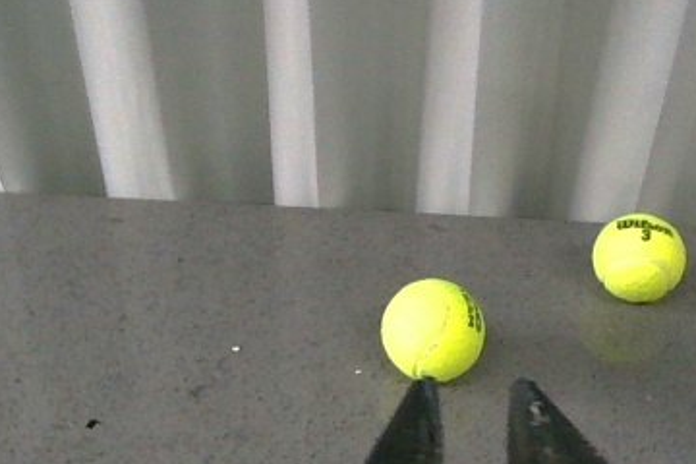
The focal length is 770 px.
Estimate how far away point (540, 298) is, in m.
0.61
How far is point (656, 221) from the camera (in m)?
0.59
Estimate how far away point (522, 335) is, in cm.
56.3
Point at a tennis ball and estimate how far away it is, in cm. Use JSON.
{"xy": [430, 321], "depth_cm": 48.2}
